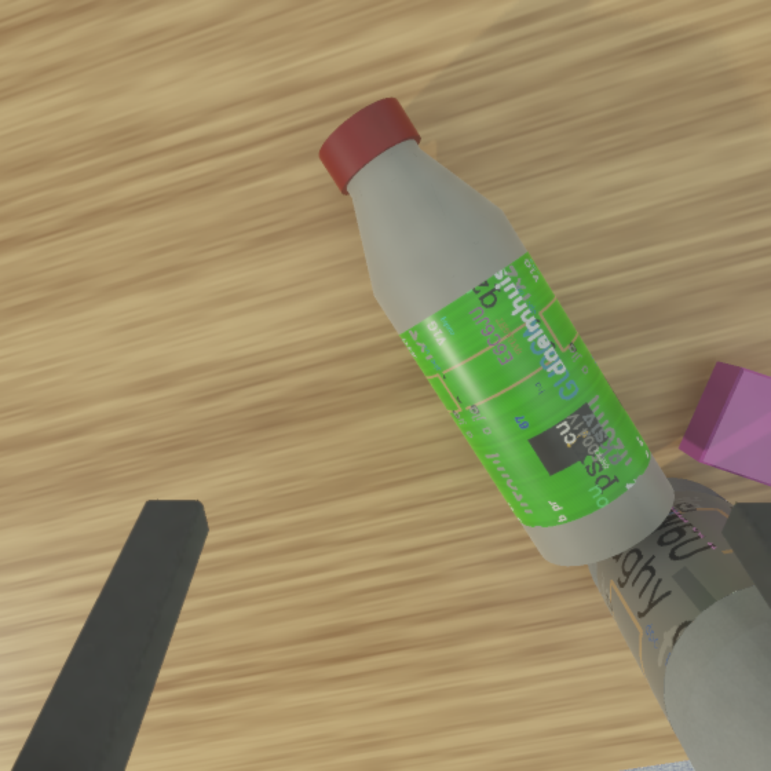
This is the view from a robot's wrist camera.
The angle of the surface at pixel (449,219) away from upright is 62°.
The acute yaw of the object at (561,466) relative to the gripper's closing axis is 57°.
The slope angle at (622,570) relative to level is 90°.
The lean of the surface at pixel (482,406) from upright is 57°.
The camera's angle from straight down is 11°.
